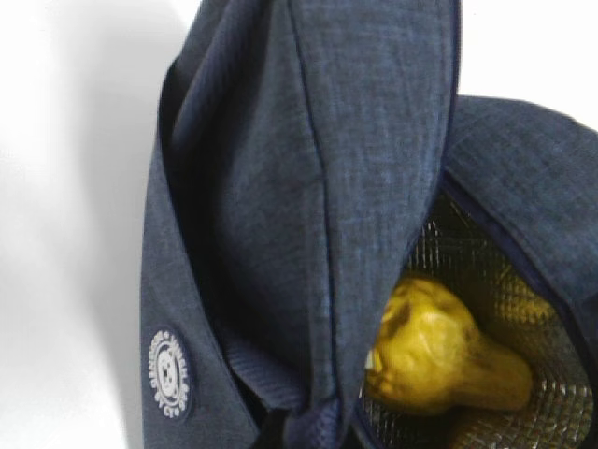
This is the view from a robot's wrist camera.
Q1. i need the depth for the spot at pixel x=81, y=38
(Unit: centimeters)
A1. Depth: 27.3 cm.

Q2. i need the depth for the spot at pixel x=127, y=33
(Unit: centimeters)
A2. Depth: 28.4 cm.

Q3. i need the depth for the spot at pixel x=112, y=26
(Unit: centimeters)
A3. Depth: 28.1 cm.

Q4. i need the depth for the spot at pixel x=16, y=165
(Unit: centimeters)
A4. Depth: 24.9 cm.

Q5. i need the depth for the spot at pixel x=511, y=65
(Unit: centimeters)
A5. Depth: 41.2 cm.

